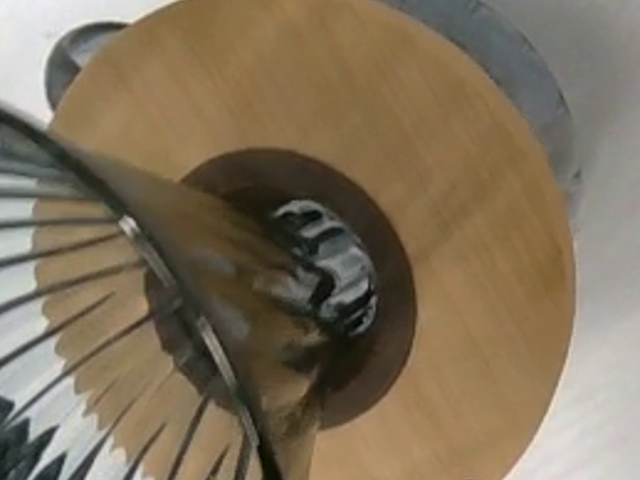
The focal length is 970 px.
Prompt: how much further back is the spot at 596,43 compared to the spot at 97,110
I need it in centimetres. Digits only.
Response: 6.3

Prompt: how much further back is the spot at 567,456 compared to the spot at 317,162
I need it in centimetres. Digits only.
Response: 10.8

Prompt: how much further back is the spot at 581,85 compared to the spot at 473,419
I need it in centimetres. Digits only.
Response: 7.7

